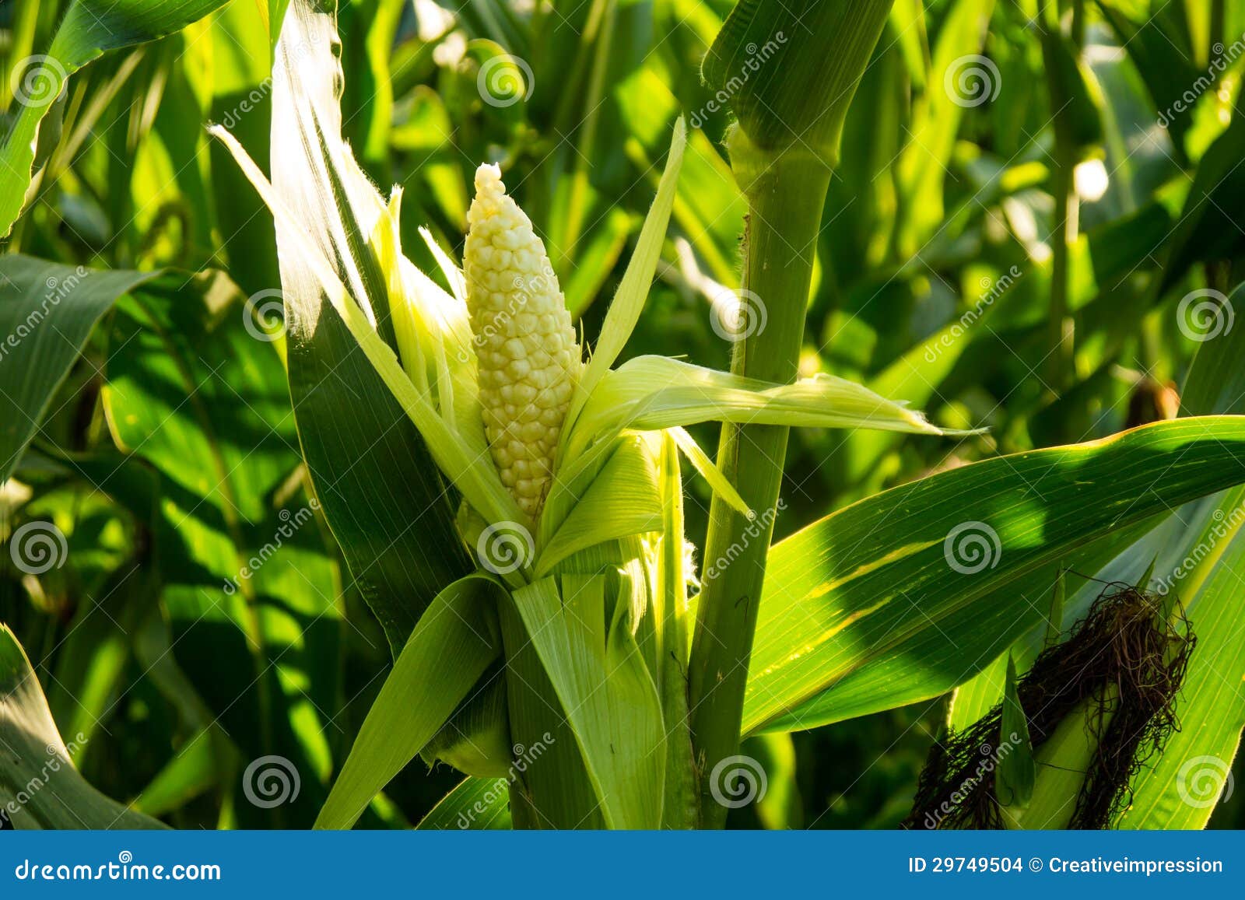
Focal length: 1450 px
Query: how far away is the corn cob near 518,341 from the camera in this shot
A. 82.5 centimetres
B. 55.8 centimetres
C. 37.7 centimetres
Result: B
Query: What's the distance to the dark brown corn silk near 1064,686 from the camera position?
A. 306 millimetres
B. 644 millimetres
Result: B
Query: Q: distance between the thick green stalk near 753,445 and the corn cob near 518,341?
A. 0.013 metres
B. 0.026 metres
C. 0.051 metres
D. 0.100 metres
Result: D
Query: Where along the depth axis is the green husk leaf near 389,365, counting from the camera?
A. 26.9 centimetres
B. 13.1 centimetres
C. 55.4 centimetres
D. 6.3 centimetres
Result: C
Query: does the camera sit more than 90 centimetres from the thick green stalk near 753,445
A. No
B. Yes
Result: A
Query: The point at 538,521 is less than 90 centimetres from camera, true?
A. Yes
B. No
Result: A
